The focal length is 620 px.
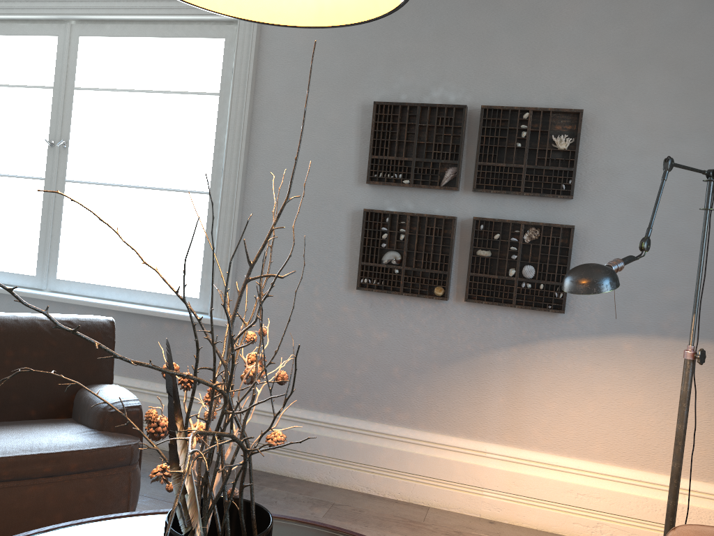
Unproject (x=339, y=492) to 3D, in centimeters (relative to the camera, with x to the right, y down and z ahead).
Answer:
(-9, 115, 313)

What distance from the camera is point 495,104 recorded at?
3.04m

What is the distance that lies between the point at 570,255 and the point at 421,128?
959mm

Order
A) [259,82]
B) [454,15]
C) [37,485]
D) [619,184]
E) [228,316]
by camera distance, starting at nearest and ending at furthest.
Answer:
1. [228,316]
2. [37,485]
3. [619,184]
4. [454,15]
5. [259,82]

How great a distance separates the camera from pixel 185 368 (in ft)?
11.4

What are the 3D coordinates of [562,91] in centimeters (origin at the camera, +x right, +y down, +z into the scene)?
(98, -82, 295)

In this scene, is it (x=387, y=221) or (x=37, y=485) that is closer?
(x=37, y=485)

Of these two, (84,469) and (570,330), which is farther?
(570,330)

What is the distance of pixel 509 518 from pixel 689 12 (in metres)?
2.49

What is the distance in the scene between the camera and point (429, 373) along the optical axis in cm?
312

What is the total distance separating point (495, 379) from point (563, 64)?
1.55 meters

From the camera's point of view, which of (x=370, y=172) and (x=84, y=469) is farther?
(x=370, y=172)

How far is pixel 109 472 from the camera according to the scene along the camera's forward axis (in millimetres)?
2198

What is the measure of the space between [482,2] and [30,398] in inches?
109

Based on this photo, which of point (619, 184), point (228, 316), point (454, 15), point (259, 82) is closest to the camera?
point (228, 316)

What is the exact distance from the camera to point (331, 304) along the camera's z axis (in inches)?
128

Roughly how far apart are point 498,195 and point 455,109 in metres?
0.47

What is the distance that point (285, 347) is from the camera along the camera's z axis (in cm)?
332

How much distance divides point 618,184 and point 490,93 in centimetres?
75

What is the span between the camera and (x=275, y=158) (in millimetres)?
3341

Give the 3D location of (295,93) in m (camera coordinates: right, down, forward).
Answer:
(-0.33, -0.91, 3.31)

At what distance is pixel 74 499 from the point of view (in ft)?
6.88

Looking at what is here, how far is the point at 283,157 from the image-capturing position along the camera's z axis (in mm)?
3328
